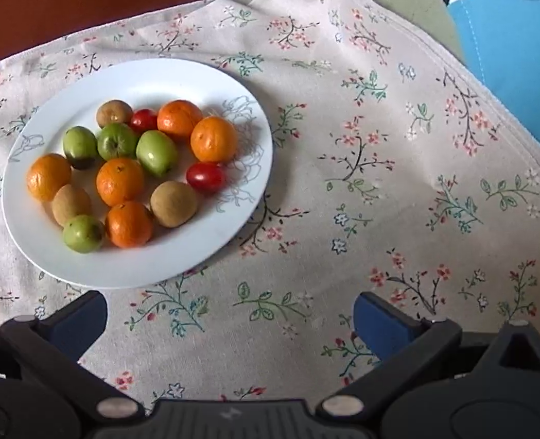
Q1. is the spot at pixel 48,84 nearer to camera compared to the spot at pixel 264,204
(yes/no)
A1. No.

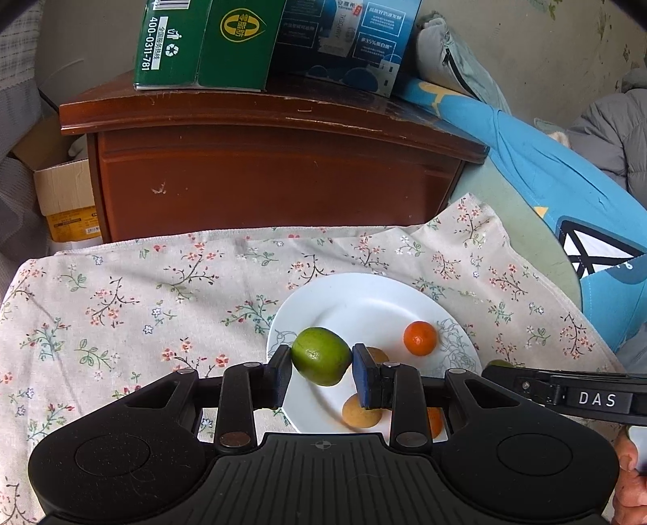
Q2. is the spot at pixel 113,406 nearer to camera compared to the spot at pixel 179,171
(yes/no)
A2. Yes.

